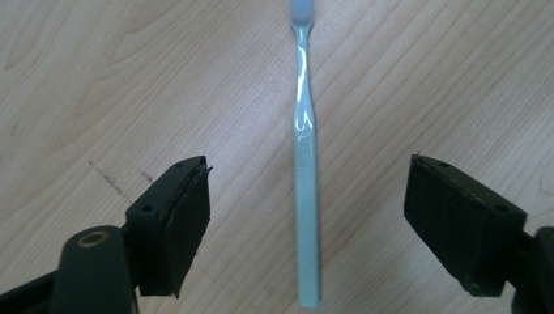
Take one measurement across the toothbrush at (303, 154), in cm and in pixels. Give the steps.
True size ~ 1.2 cm
Opposite edges: (293, 154), (315, 154)
Size in the image = 315 - 293 = 22 px
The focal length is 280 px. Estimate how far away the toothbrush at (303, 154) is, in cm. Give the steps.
Distance = focal length * true size / size in the image = 280 * 1.2 / 22 = 15.3 cm
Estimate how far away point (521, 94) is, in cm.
14.3
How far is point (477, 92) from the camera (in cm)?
14.5
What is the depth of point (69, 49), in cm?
17.4
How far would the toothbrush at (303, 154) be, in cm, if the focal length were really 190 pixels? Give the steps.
Distance = focal length * true size / size in the image = 190 * 1.2 / 22 = 10.4 cm
